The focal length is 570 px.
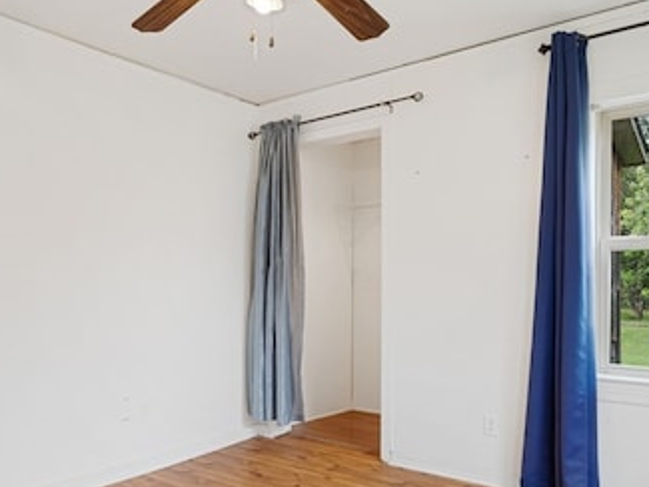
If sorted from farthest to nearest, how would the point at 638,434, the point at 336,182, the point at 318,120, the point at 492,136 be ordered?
the point at 336,182 > the point at 318,120 > the point at 492,136 > the point at 638,434

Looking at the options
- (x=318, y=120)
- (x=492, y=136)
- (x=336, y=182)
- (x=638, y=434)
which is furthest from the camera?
(x=336, y=182)

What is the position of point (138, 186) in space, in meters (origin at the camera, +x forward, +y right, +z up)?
(3.71, -1.23, 0.36)

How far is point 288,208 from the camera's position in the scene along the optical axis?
14.2 ft

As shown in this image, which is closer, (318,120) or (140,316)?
(140,316)

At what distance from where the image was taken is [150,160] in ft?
12.5

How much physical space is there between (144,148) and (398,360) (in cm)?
221

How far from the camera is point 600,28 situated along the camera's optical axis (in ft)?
10.7

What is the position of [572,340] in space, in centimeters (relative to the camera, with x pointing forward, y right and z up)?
(303, 129, -52)

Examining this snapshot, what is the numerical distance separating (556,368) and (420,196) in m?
1.36

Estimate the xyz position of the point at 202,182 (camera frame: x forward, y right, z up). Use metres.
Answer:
(4.20, -0.91, 0.44)

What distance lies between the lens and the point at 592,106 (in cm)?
329

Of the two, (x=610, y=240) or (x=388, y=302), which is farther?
(x=388, y=302)

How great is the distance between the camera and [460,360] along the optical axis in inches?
140

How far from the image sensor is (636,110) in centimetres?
329

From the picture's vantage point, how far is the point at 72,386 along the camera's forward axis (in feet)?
10.6

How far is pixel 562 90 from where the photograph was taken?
3240 millimetres

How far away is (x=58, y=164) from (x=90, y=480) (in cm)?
187

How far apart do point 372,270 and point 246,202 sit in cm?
155

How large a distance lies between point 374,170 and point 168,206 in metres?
2.31

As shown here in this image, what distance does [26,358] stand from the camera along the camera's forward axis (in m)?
3.00

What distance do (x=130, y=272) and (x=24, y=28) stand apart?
1.50 metres
